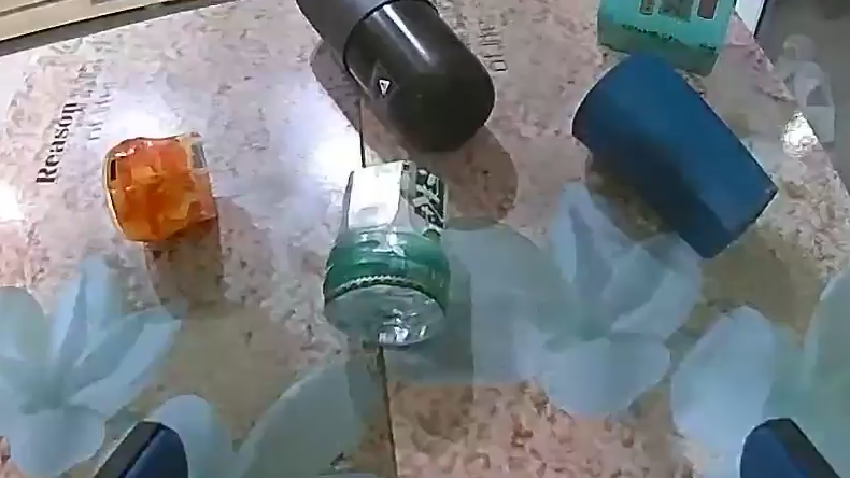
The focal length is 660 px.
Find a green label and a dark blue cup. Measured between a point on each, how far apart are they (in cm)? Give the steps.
Green label: at (386, 245), depth ≈ 31.9 cm
Dark blue cup: at (673, 154), depth ≈ 36.3 cm
Offset across the image ≈ 16.4 cm
Depth offset = 36.3 - 31.9 = 4.4 cm
Total distance = sqrt(offset across the image^2 + depth offset^2) = sqrt(16.4^2 + 4.4^2) = 17.0 cm
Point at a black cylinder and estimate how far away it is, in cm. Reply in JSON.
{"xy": [394, 57], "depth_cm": 39.9}
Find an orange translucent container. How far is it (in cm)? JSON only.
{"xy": [158, 187], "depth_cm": 35.6}
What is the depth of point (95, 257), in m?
0.395
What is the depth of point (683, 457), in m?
0.320
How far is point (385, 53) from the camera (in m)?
0.402
